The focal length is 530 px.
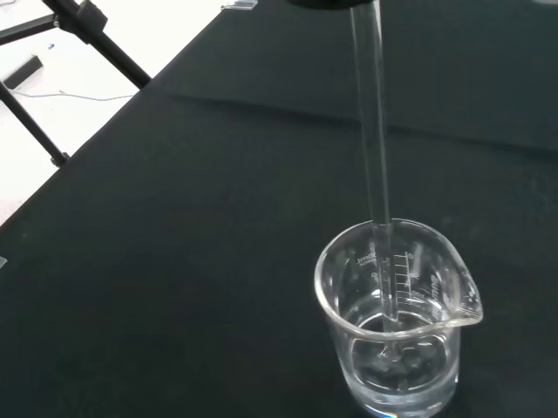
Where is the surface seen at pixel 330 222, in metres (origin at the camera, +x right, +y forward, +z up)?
(0.037, 0.405, -0.010)

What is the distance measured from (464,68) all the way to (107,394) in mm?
405

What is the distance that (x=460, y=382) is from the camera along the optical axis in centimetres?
30.4

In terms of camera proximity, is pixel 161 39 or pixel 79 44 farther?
pixel 79 44

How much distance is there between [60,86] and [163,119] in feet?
5.796

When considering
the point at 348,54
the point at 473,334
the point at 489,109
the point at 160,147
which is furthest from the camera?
the point at 348,54

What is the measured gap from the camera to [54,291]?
41.7 cm

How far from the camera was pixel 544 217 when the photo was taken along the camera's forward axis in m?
0.368

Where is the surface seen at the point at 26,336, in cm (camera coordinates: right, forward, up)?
(-18.6, 39.2, -9.3)

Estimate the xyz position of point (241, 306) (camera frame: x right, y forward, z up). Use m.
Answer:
(-0.027, 0.370, -0.067)

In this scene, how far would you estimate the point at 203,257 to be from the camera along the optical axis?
16.04 inches

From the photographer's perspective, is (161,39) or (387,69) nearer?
(387,69)

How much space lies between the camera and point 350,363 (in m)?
0.265

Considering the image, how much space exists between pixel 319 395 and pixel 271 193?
177 mm

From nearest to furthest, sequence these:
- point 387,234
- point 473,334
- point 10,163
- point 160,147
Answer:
point 387,234, point 473,334, point 160,147, point 10,163

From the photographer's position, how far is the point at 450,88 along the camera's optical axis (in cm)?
48.1

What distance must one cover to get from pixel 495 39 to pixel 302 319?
34.6cm

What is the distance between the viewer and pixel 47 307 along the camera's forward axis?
1.334 ft

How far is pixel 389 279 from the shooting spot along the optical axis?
29.6cm

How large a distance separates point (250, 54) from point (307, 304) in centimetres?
33.7

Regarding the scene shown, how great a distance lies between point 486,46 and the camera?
0.513m

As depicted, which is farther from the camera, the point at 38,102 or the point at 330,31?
the point at 38,102

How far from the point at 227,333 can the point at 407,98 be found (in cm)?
27.0
